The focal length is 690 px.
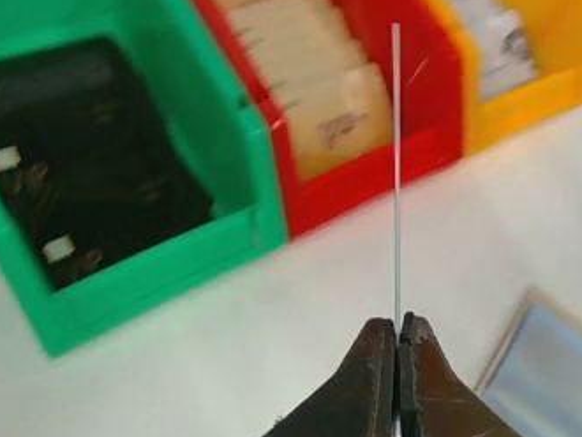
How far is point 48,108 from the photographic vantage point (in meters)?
0.370

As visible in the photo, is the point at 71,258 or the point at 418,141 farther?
the point at 418,141

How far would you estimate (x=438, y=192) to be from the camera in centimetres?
41.6

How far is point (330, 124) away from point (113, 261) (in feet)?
0.454

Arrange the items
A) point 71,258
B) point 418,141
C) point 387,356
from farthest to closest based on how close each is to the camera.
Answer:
point 418,141, point 71,258, point 387,356

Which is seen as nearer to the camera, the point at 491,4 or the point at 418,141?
the point at 418,141

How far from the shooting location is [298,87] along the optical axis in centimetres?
39.4

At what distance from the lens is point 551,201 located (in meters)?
0.433

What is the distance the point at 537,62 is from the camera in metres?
0.453

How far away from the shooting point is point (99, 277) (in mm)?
306

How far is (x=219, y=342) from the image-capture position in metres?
0.351

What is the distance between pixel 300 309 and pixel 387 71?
0.496 ft

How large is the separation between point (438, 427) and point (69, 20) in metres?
0.361

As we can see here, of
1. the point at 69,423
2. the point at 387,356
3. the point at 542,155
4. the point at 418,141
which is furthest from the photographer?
the point at 542,155

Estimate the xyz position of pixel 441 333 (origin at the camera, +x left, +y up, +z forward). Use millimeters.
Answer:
(-85, -65, 379)

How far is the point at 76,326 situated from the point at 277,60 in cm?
18.3

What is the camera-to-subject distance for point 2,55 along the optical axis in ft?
1.256

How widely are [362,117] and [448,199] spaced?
0.074m

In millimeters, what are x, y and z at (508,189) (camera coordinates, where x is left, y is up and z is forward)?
(-140, 19, 429)

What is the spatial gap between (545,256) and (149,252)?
0.797 ft

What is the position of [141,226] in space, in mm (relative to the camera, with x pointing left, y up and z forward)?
(73, -4, 359)

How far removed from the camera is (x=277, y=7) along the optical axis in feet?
1.356

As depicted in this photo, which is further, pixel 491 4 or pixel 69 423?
pixel 491 4
